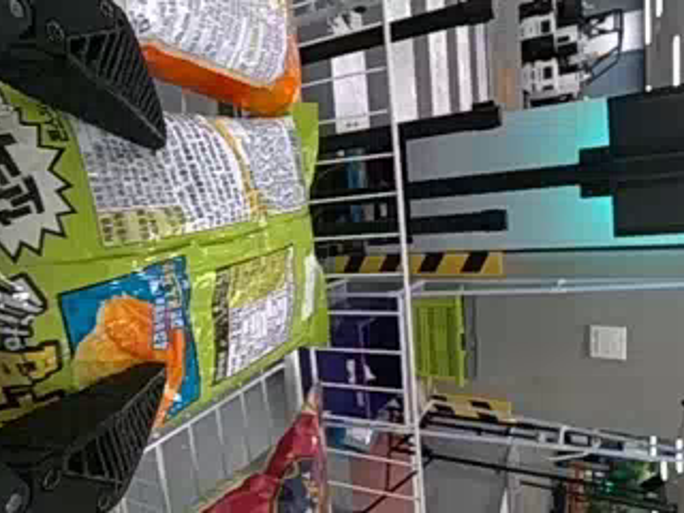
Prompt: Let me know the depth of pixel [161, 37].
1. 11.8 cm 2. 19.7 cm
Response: 2. 19.7 cm

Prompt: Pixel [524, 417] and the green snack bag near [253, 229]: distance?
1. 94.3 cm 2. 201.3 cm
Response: 2. 201.3 cm

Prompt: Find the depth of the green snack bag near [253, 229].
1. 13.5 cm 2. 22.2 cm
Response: 2. 22.2 cm

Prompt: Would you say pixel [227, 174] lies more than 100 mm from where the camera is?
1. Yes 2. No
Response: 1. Yes

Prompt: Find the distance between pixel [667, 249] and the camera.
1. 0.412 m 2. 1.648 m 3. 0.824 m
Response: 2. 1.648 m

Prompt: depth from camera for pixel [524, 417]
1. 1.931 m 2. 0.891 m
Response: 1. 1.931 m

